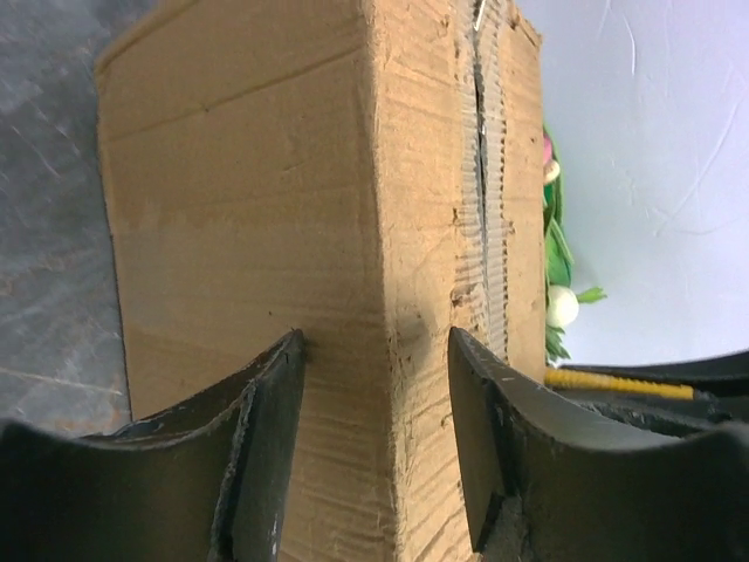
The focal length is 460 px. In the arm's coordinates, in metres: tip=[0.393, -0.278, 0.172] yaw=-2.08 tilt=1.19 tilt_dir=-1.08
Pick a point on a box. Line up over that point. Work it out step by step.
Box: pixel (293, 177)
Going straight down, the gripper lands at: (374, 342)
Offset right in the image ~ -0.015 m
Offset up in the image ~ 0.054 m
Image right, in the arm's axes = (cos(yaw), sin(yaw)) = (cos(-2.08), sin(-2.08)) = (-0.487, -0.873)
Image up, in the arm's axes = (-sin(yaw), cos(yaw)) = (0.873, -0.487)
Move = offset right * image right + offset up * image up = -0.015 * (-0.487, -0.873) + 0.054 * (0.873, -0.487) = (0.054, -0.013) m
New position = tip + move = (0.393, -0.278) + (0.054, -0.013) = (0.447, -0.291) m
Length of the move = sqrt(0.054**2 + (-0.013)**2) = 0.056 m
Lined up to begin with (within 0.02 m)? 0.056 >= 0.02, so no
